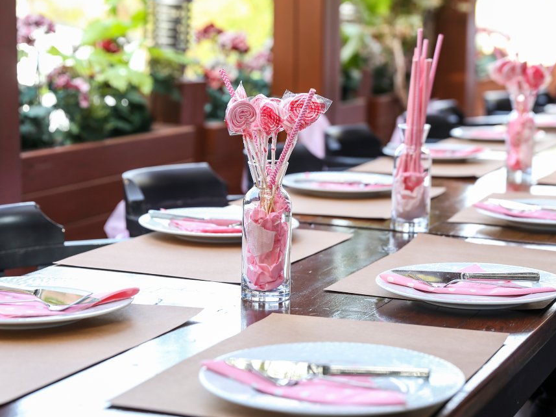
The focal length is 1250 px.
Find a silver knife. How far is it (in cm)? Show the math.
Pixel: (320, 368)
Edges: (226, 362), (429, 372)
Span in the image = √((429 − 226)² + (372 − 362)²) = 203 px
Real span ≈ 20.5 cm
Distance from the camera = focal length × real span / span in the image = 1250 × 20.5 / 203 = 126.2 cm
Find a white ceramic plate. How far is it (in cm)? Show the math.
Pixel: (342, 354)
Edges: (200, 378), (464, 378)
Span in the image = 464 − 200 = 264 px
Real span ≈ 26.3 cm
Distance from the camera = focal length × real span / span in the image = 1250 × 26.3 / 264 = 124.5 cm
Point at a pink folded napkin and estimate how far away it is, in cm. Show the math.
Pixel: (313, 388)
Edges: (202, 364), (405, 403)
Span in the image = √((405 − 202)² + (403 − 364)²) = 207 px
Real span ≈ 20.0 cm
Distance from the camera = focal length × real span / span in the image = 1250 × 20.0 / 207 = 120.8 cm
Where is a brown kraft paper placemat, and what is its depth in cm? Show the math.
Pixel: (310, 330)
Edges: (111, 401), (501, 344)
Span in the image = √((501 − 111)² + (401 − 344)²) = 394 px
Real span ≈ 43.1 cm
Distance from the camera = focal length × real span / span in the image = 1250 × 43.1 / 394 = 136.7 cm
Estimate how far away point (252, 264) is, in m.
1.581
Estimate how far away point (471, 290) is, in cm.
157.8
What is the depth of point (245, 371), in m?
1.250
